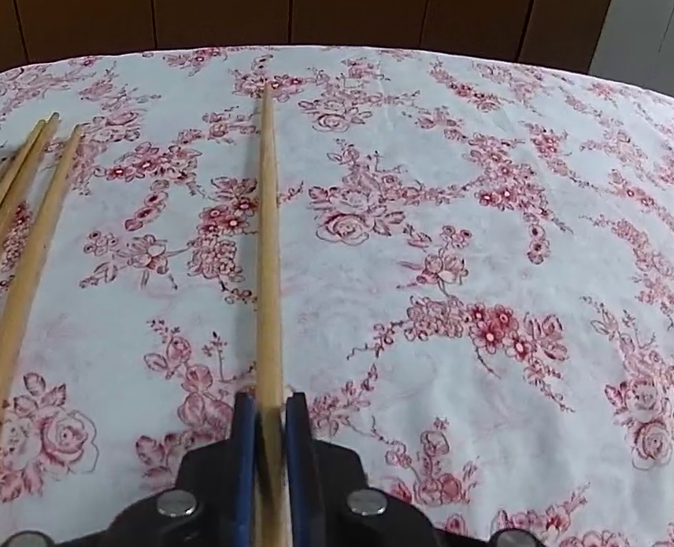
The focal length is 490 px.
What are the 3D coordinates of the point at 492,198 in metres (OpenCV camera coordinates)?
(0.072, -0.034, 0.214)

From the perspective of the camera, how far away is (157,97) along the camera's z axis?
23.7 centimetres

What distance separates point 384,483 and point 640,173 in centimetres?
26.7

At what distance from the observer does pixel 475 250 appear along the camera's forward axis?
0.189 meters

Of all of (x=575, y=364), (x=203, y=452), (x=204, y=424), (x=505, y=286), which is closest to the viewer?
(x=203, y=452)

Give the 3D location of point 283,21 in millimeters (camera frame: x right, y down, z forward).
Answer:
(-129, -711, 1229)

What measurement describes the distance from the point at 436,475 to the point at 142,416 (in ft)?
0.273

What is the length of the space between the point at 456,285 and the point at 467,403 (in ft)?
0.159

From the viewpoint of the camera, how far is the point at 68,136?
0.208 meters

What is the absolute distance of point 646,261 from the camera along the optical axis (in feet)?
0.670

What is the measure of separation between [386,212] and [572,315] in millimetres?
85

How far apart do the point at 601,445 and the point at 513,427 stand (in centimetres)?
3.5

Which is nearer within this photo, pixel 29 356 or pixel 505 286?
pixel 29 356

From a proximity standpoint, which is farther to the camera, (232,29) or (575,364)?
(232,29)

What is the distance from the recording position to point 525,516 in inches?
4.61

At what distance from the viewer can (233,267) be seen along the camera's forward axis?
0.537ft

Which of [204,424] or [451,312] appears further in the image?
[451,312]

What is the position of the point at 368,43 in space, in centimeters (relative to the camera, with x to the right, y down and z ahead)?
(11.3, -69.2, 134.8)

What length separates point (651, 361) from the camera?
0.162m

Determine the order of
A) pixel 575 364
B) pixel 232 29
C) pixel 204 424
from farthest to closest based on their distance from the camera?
pixel 232 29 → pixel 575 364 → pixel 204 424

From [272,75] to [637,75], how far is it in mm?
1677

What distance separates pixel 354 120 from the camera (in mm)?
242

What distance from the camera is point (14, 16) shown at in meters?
0.946
